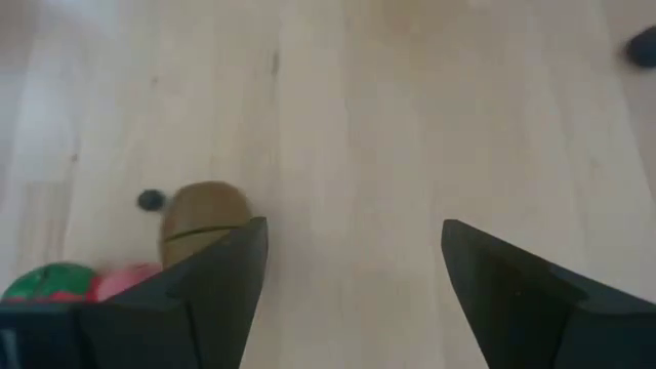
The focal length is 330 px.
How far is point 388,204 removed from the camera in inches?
8.40

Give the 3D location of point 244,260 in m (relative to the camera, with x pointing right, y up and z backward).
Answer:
(-0.021, -0.019, -0.084)

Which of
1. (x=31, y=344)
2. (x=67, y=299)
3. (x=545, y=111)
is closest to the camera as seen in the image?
(x=31, y=344)

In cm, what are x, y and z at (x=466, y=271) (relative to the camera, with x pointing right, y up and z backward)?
(3.8, -2.4, -9.0)

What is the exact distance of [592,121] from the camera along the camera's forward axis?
22.0 centimetres

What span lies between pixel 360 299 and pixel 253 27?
21.0 centimetres

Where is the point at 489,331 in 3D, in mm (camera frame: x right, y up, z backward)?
(40, -36, -81)

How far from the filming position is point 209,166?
224mm

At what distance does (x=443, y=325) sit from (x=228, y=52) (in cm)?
23.5

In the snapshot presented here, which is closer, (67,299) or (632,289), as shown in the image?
(67,299)

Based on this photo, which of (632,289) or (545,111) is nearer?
(632,289)

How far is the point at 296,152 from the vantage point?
0.23 meters

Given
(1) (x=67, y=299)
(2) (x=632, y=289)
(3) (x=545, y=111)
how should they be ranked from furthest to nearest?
(3) (x=545, y=111) → (2) (x=632, y=289) → (1) (x=67, y=299)

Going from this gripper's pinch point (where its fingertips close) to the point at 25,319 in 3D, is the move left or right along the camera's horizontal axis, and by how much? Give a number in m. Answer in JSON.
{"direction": "left", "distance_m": 0.044}

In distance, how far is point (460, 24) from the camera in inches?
9.53

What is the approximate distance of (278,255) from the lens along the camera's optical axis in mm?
208

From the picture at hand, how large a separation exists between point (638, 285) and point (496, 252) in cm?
19.1

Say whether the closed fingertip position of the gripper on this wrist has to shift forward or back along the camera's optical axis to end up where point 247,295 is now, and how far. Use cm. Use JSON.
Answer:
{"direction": "back", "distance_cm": 2.2}

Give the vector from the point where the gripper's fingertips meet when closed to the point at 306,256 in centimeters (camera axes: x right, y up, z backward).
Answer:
(-2.3, -2.6, -9.8)

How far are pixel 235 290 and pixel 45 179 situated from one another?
22.4cm

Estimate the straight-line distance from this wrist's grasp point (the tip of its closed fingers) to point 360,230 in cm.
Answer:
10.2

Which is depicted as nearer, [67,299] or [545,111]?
[67,299]

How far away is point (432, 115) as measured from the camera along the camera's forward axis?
227 mm

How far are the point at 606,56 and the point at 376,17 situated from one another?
16.3 cm

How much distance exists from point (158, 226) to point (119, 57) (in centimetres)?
13.5

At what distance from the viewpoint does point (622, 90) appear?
224 millimetres

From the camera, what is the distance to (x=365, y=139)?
8.85 inches
